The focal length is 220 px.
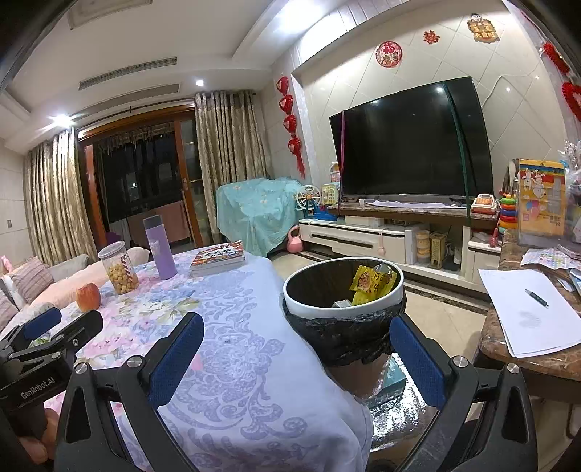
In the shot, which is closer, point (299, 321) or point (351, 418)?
point (351, 418)

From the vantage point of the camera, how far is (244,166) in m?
2.850

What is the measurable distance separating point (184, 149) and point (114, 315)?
297.1cm

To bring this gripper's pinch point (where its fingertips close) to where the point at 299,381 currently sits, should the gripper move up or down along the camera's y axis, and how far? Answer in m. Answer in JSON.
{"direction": "down", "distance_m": 0.085}

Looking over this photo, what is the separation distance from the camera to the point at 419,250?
4.047ft

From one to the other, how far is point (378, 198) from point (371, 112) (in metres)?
0.647

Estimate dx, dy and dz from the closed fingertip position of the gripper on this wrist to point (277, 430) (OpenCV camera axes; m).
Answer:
(-0.015, 0.106, 0.004)

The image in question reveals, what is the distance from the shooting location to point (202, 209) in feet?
9.200

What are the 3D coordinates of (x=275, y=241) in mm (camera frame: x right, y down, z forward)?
(-182, -77, 2140)

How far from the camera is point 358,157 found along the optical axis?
154.4 centimetres

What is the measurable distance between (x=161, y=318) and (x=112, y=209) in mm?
3807

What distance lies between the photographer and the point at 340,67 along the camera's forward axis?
59.61 inches

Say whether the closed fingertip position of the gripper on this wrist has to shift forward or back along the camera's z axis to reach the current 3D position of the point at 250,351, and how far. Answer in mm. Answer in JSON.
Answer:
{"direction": "forward", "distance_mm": 95}

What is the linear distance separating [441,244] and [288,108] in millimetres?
2045

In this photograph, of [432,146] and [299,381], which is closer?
[299,381]

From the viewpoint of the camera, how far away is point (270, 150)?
2.970 m

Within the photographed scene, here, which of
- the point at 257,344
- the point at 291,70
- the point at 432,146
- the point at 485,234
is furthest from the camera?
the point at 291,70

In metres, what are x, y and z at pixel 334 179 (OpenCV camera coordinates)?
(0.382, -0.675, 2.069)

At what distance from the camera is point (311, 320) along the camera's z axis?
0.252m

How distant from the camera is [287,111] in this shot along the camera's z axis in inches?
84.05

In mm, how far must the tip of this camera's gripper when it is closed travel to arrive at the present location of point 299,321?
138

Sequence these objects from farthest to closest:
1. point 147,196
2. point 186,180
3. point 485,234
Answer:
point 147,196
point 186,180
point 485,234

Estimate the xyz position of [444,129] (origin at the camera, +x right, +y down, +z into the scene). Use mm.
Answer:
(852, -683, 924)

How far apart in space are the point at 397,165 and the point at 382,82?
0.729 meters

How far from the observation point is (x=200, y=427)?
12.9 cm

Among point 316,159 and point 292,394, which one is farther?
point 316,159

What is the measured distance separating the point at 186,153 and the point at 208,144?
0.385 metres
